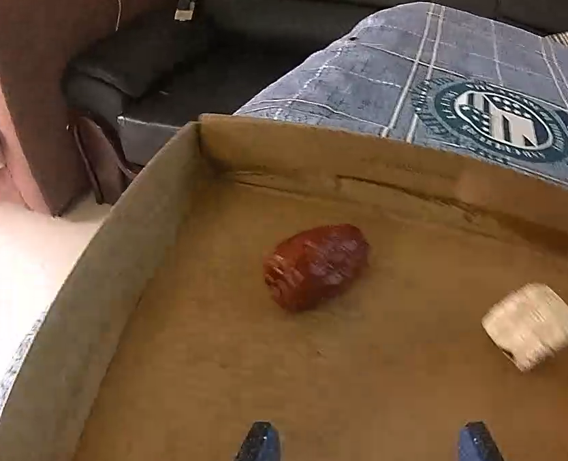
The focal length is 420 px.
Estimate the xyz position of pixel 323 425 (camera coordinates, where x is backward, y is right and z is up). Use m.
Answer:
(-0.131, 0.012, -0.066)

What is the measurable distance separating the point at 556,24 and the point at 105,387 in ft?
4.341

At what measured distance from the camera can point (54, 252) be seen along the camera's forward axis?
131.3 cm

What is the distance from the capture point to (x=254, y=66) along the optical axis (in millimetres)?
1241

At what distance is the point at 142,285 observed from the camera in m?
0.170

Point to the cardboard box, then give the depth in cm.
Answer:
(154,246), 17.7 cm

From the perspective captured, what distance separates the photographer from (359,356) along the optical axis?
149mm

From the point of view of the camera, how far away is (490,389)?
0.447ft

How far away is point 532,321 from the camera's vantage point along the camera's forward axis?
0.132m

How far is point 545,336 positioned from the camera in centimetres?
12.8

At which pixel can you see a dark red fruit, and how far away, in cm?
[316,266], 15.6 cm

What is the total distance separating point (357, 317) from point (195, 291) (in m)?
0.068

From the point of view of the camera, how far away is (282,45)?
129.6cm

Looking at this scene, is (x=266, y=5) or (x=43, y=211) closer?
(x=266, y=5)

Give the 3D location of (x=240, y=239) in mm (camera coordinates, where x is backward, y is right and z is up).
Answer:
(-192, -20, -4)

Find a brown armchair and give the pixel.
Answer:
(32, 69)

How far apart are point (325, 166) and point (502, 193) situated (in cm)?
8.4

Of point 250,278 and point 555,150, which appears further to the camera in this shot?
point 555,150

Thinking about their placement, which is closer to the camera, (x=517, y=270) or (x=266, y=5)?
(x=517, y=270)

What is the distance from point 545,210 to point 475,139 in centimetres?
11.8
